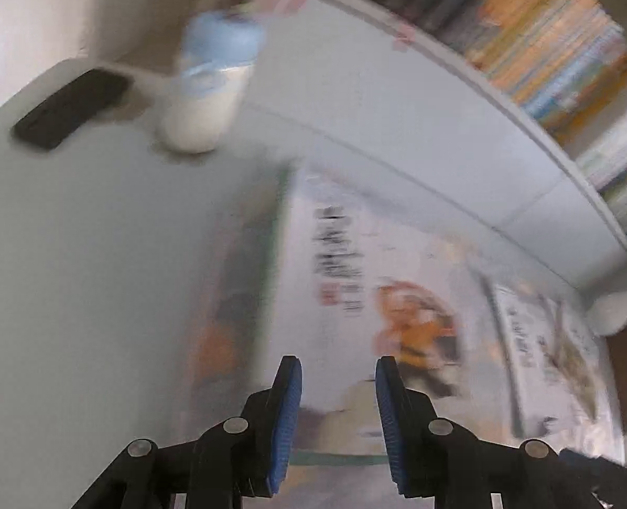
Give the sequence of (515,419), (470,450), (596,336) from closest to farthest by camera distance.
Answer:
(470,450), (515,419), (596,336)

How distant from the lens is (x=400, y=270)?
265mm

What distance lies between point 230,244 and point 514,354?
1.183 ft

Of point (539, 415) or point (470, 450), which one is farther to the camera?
point (539, 415)

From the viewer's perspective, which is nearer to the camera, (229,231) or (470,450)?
(470,450)

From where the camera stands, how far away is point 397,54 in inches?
12.67

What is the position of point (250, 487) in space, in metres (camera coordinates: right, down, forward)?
(-0.016, 0.055, 0.061)

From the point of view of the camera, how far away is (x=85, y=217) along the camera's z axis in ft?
0.734

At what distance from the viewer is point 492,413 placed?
27.3 centimetres

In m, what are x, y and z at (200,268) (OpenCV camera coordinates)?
(-0.088, 0.010, 0.240)

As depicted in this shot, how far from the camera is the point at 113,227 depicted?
23.0 cm

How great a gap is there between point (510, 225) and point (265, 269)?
461mm

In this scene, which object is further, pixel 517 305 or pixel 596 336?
pixel 596 336

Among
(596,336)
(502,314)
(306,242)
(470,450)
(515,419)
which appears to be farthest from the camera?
(596,336)

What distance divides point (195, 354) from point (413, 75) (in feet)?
1.235

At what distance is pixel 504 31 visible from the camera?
11.49 inches

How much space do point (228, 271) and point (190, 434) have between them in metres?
0.125

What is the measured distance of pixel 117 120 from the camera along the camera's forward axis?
29.5 centimetres

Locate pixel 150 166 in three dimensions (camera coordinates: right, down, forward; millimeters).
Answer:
(-159, -89, 280)

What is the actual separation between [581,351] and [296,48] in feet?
2.306

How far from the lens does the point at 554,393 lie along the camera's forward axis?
0.339 m

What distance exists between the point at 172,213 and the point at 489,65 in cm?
42.9

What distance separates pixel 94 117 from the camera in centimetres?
28.3
